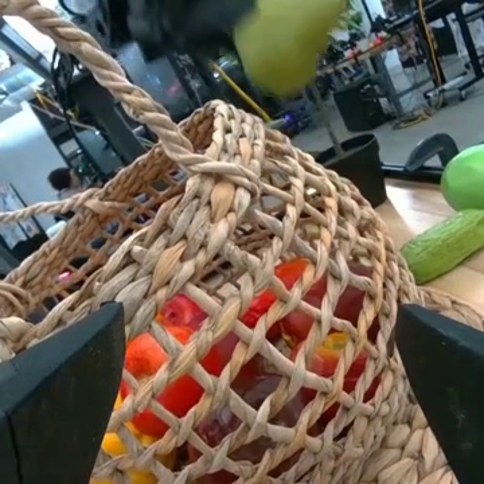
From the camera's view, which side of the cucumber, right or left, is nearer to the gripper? Left.
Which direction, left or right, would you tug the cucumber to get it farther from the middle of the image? Right.
